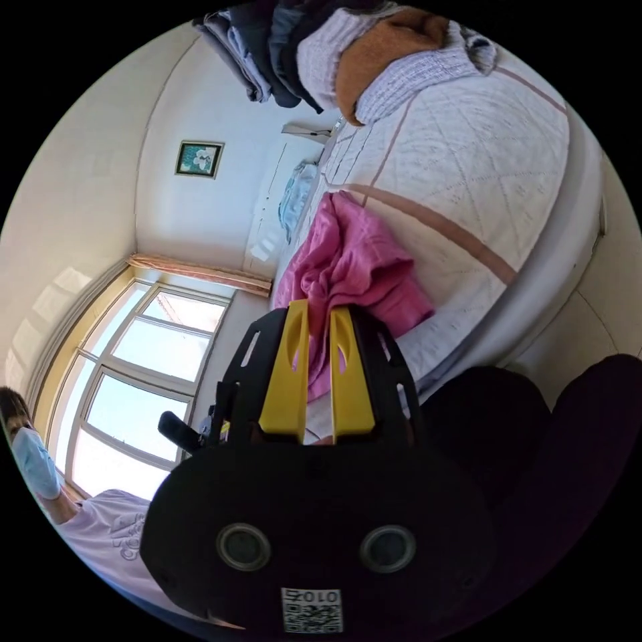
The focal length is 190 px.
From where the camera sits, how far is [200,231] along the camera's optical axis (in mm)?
1864

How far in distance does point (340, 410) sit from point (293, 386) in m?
0.02

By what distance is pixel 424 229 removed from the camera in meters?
0.10

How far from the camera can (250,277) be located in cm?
220.6

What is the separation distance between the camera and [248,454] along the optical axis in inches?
1.83

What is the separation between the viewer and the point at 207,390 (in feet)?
4.41

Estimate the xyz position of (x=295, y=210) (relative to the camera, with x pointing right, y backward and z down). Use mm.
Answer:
(-225, -1453, -1030)

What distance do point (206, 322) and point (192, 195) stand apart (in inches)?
60.92

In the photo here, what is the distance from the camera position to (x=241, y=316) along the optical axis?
196.2cm

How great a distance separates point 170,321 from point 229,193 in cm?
161.3

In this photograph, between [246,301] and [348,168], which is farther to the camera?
[246,301]

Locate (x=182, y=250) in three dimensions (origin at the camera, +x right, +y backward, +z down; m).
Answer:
(-1.865, -1.978, -1.035)

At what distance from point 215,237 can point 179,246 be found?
0.57m

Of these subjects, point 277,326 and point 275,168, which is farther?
point 275,168

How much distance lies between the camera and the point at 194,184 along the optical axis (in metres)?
1.47

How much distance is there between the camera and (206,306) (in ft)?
7.08

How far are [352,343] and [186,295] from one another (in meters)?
2.75

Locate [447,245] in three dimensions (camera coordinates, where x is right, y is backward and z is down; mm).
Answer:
(75, -90, -49)

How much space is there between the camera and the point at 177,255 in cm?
200.7

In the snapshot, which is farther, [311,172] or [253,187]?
[253,187]

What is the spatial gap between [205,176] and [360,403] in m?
2.55

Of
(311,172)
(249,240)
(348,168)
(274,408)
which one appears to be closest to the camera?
(274,408)

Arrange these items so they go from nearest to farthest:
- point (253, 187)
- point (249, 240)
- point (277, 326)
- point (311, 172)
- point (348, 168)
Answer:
point (277, 326) < point (348, 168) < point (311, 172) < point (253, 187) < point (249, 240)
